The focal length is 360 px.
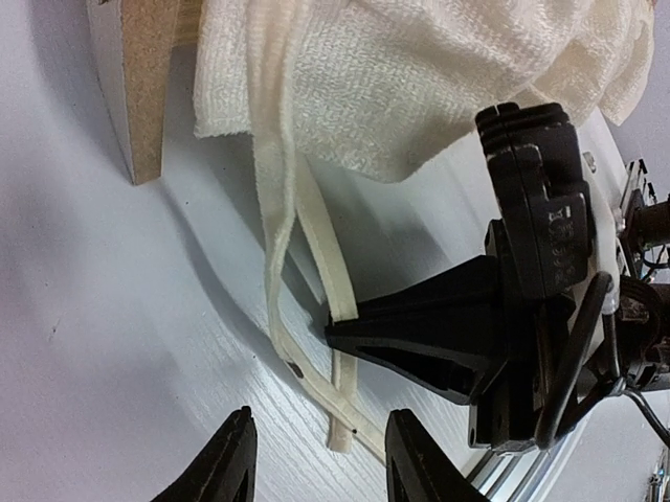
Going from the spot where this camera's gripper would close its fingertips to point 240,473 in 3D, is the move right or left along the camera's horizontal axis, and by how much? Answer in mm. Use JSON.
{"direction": "left", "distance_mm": 22}

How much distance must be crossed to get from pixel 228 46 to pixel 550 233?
93mm

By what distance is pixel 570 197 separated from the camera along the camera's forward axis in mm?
66

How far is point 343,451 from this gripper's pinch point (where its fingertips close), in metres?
0.09

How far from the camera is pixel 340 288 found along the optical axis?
15.2 cm

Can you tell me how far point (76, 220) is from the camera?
13.1 centimetres

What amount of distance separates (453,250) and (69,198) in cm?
22.0

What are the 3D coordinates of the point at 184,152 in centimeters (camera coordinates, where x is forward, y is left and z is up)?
(15.9, 6.8, 4.5)

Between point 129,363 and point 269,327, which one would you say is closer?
point 129,363

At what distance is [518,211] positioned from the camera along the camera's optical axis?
0.07 m

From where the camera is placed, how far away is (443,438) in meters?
0.19

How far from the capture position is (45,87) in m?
0.13

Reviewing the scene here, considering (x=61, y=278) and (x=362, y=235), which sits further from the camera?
(x=362, y=235)

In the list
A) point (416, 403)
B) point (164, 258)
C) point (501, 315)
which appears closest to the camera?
point (501, 315)

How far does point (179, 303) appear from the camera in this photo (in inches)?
5.72

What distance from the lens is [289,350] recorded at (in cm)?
15.8

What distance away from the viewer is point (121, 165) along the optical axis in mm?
145

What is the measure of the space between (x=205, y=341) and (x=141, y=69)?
113 millimetres

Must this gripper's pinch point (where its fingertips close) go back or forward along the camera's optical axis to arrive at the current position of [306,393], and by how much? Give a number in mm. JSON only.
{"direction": "forward", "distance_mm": 68}

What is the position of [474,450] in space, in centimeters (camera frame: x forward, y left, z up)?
(20.0, -10.2, -13.9)

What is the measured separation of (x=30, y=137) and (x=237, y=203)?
11.2 cm

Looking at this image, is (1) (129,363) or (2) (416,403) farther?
(2) (416,403)

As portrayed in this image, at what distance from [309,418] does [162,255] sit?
103 mm

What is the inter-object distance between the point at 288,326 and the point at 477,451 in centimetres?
16.3

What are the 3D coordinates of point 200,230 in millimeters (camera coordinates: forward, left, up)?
(156, 57, 7)

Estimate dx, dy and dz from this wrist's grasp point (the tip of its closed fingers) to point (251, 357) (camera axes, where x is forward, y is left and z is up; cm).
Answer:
(6.1, 3.3, 0.2)

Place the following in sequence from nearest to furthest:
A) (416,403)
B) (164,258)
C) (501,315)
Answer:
(501,315) < (164,258) < (416,403)
